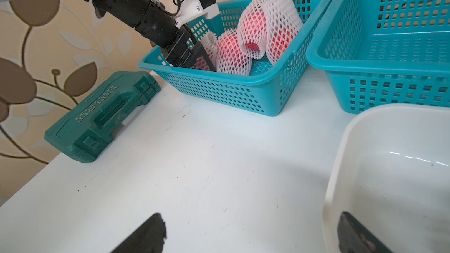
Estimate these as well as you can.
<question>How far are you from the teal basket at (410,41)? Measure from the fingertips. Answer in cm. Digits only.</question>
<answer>39.8</answer>
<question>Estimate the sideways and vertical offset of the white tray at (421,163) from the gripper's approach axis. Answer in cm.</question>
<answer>right: 18.3, down: 4.0</answer>
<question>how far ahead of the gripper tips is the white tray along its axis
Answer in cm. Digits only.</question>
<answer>9.5</answer>
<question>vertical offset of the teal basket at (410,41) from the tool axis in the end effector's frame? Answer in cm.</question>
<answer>up: 5.6</answer>
